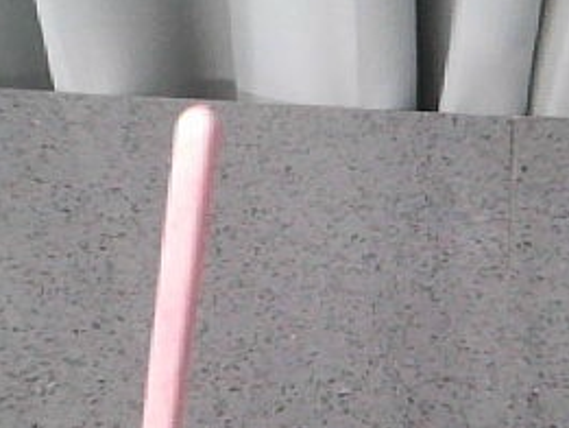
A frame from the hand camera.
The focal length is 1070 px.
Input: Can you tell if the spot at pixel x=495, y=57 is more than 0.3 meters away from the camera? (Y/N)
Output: Y.
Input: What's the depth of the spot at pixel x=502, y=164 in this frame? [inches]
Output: Estimated at 19.1 inches.
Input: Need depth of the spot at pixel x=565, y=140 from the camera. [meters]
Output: Depth: 0.493 meters.
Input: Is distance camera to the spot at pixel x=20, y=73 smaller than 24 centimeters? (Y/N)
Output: N.
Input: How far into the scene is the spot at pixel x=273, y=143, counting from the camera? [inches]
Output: The depth is 19.9 inches.
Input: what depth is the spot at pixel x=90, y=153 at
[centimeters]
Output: 50.9 centimeters.
